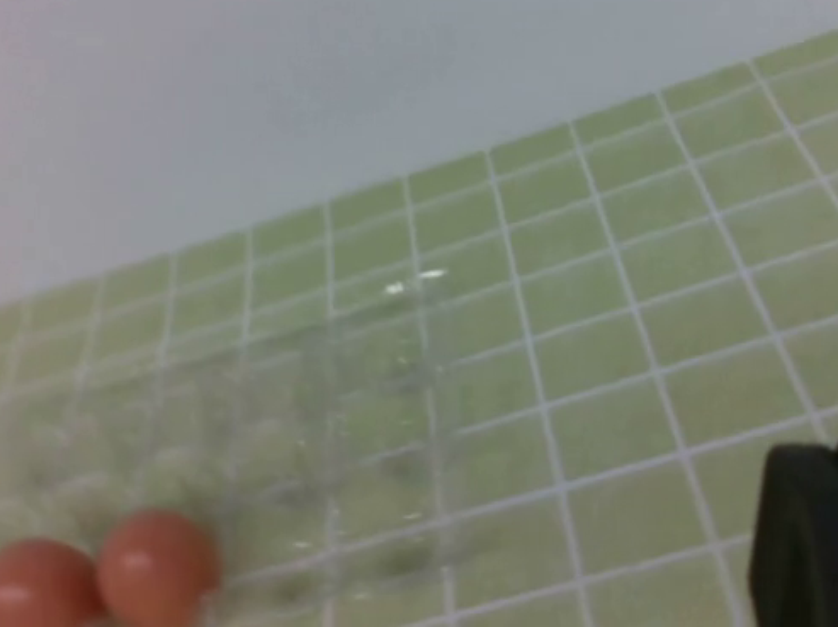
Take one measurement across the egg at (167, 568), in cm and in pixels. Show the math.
True span ≈ 4.4 cm
Edges: (97, 568), (220, 568)
Apparent span = 220 − 97 = 123 px
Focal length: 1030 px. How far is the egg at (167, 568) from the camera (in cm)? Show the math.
Distance from the camera = focal length × true span ÷ apparent span = 1030 × 4.4 ÷ 123 = 36.8 cm
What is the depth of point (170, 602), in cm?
38.0
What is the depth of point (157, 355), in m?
0.53
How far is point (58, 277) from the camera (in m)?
0.61
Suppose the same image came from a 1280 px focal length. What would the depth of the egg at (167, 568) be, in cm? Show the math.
Distance from the camera = focal length × true span ÷ apparent span = 1280 × 4.4 ÷ 123 = 45.8 cm
